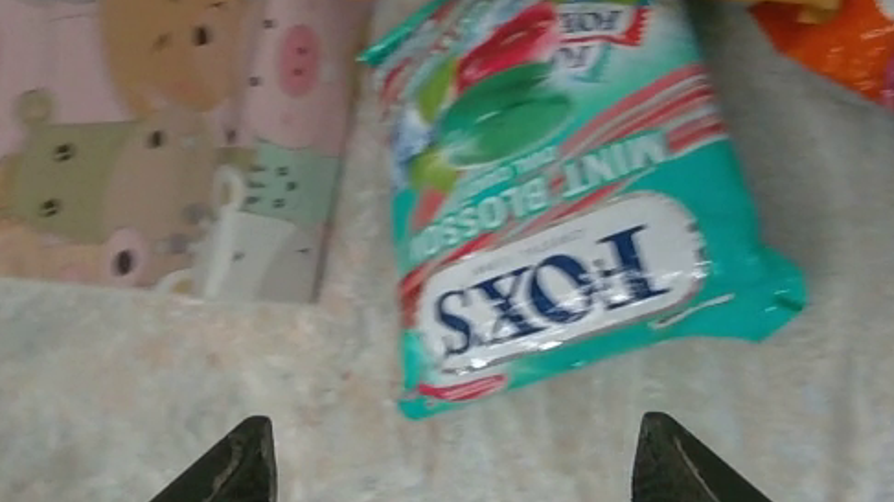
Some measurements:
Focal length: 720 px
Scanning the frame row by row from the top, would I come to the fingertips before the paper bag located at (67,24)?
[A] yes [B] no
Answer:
[B] no
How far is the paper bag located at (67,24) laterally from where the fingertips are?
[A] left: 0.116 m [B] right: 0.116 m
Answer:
[A] left: 0.116 m
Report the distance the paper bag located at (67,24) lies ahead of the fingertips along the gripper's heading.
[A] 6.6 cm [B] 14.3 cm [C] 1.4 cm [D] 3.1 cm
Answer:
[B] 14.3 cm
